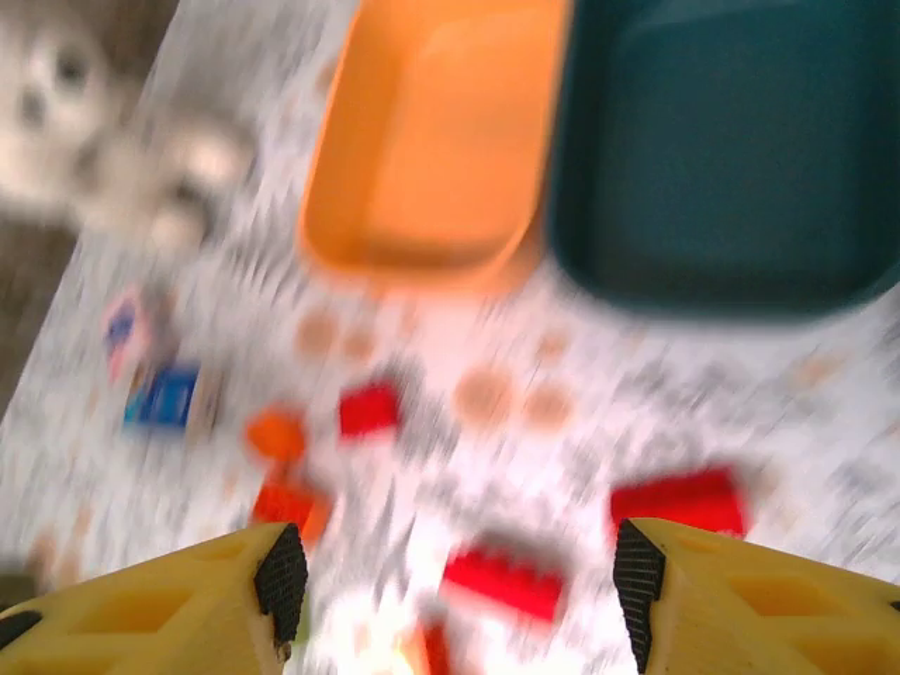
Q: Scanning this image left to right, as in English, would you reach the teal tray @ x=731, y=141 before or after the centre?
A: after
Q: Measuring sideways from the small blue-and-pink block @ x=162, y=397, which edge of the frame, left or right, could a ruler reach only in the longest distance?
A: right
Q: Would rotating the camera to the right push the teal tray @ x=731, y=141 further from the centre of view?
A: no
